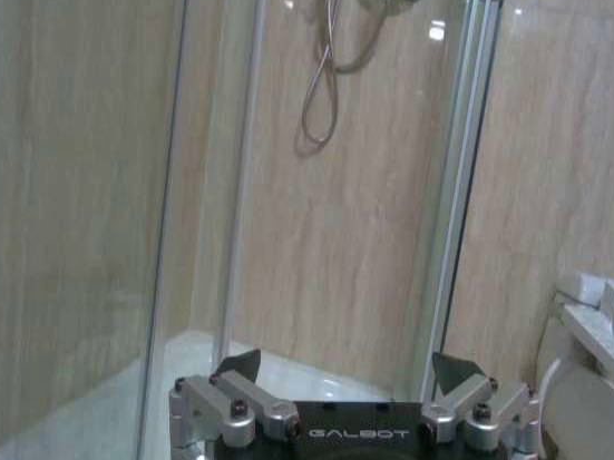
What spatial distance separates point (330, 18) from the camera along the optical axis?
1285mm

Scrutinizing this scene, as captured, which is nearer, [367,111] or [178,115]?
[178,115]

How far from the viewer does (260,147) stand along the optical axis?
1.348 meters

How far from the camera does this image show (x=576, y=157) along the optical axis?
3.778ft

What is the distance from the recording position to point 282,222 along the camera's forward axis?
4.411ft

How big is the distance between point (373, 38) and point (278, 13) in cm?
34.6

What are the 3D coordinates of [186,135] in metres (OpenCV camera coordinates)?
(-0.195, -0.117, 0.616)

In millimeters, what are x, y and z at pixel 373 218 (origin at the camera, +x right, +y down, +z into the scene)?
(241, -31, 1278)

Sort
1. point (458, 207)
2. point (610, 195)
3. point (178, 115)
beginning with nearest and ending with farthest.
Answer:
point (178, 115), point (458, 207), point (610, 195)

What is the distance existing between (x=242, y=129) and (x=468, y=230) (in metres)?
0.903

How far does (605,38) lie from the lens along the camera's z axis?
3.703 ft

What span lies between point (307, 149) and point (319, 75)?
7.92 inches

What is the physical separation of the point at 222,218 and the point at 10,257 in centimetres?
41.4

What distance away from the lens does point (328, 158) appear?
130.4 cm

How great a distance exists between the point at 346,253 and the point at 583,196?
803 mm

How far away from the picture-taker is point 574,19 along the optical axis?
1145 millimetres

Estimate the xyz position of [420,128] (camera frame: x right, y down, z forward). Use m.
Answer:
(0.396, -0.263, 1.240)

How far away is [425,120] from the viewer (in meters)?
1.237

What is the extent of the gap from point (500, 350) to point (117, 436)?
3.777ft

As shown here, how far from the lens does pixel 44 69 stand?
0.672m

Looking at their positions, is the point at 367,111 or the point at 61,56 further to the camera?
the point at 367,111

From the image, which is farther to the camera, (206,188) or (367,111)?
(367,111)

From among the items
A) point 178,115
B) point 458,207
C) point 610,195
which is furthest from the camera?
point 610,195
